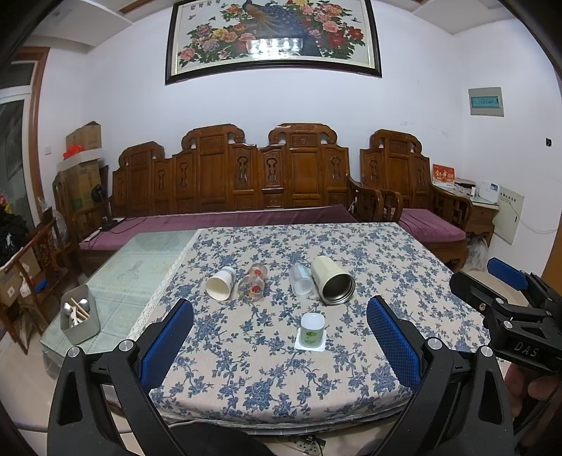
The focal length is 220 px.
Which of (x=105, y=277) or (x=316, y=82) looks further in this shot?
(x=316, y=82)

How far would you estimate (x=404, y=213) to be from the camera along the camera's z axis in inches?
55.61

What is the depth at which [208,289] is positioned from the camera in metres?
0.53

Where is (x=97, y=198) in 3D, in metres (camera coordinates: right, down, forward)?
(-1.554, -0.343, 1.316)

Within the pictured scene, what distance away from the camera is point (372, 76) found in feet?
4.23

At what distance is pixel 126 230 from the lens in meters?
1.29

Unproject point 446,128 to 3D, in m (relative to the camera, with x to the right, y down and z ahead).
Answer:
(1.578, -1.047, 1.398)

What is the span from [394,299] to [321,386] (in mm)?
321

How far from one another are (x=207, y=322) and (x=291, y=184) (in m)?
1.29

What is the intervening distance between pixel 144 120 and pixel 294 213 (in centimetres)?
155.8

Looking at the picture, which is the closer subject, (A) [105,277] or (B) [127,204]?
(A) [105,277]

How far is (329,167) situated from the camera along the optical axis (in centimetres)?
155.1

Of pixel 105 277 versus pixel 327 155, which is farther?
pixel 327 155

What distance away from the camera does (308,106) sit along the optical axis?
56.10 inches

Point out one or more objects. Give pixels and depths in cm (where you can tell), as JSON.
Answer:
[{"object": "small green-labelled yogurt cup", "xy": [310, 330], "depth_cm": 37.7}, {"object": "grey holder", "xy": [79, 319]}, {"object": "blue-flowered tablecloth", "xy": [386, 267], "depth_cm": 65.2}, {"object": "wooden chair", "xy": [39, 253]}, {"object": "white paper cup", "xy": [220, 284], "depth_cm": 52.5}, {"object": "carved wooden sofa", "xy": [246, 182], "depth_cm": 157.5}]

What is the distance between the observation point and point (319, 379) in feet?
1.08

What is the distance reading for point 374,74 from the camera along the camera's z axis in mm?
1270

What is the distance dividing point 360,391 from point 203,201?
1605 mm
